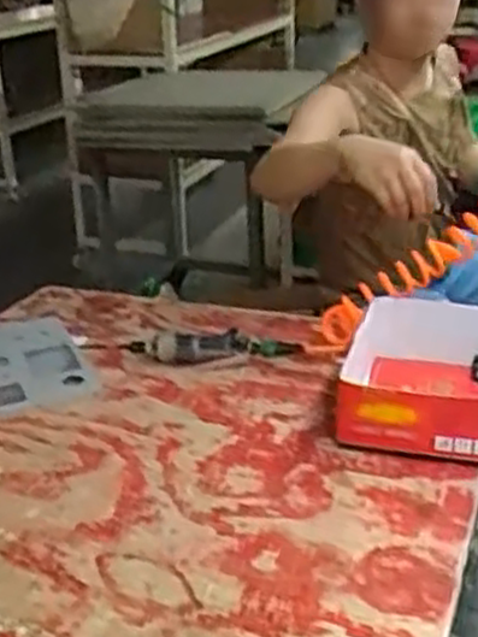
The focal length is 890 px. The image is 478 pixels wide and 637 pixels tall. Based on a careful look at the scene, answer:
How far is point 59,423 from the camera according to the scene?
117.1cm

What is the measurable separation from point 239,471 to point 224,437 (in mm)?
92

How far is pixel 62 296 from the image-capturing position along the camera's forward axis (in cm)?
157.3

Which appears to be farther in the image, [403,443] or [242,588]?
[403,443]

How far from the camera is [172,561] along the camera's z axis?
35.72 inches

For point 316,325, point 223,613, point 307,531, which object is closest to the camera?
point 223,613

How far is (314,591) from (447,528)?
0.17 m

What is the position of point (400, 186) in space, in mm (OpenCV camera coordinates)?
(223, -184, 1224)

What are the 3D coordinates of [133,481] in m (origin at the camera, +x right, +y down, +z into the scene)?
(-0.124, 0.189, 1.042)

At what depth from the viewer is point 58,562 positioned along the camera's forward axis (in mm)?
917

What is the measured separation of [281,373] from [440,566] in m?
0.45

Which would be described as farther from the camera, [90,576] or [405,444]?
[405,444]

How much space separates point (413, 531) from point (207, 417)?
344mm

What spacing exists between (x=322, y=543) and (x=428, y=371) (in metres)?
0.40

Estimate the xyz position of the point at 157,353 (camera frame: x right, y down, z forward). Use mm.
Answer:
(-123, 52, 1321)

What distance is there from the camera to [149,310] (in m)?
1.50

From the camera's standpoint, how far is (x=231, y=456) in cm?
108.1

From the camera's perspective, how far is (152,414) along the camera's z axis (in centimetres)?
117.0

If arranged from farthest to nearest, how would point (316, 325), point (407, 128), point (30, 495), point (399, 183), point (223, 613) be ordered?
point (407, 128), point (316, 325), point (399, 183), point (30, 495), point (223, 613)

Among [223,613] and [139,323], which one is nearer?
[223,613]

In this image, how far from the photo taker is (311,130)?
6.197ft

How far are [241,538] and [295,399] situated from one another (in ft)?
1.01

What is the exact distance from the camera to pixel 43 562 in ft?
3.00
